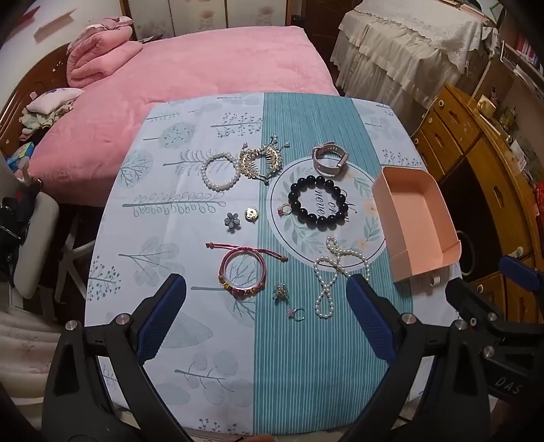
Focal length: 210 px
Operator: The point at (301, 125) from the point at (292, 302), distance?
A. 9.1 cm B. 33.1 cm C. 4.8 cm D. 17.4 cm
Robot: B. 33.1 cm
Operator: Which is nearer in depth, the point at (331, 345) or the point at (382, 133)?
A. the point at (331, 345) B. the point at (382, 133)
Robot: A. the point at (331, 345)
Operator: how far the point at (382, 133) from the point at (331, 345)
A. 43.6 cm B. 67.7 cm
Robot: A. 43.6 cm
